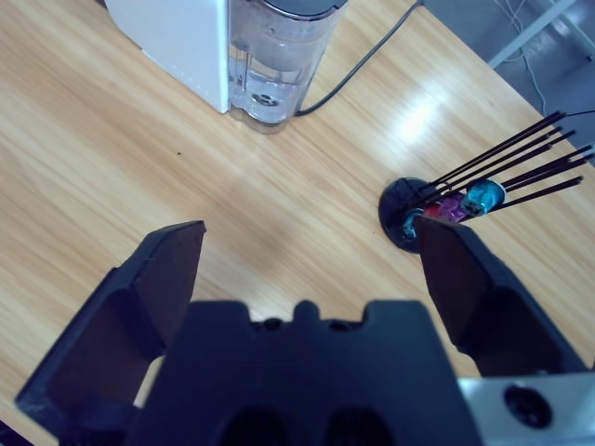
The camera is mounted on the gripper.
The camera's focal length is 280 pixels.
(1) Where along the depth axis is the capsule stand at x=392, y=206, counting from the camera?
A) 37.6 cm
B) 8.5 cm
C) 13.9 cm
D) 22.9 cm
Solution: A) 37.6 cm
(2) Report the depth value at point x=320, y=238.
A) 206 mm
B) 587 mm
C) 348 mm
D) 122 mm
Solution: C) 348 mm
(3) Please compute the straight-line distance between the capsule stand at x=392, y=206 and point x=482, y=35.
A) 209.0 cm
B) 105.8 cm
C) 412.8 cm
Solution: A) 209.0 cm
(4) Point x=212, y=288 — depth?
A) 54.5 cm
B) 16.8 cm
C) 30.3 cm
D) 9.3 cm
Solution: C) 30.3 cm
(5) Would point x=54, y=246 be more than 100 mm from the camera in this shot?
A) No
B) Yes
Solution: B) Yes
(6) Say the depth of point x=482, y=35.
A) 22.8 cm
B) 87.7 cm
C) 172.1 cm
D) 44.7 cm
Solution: C) 172.1 cm
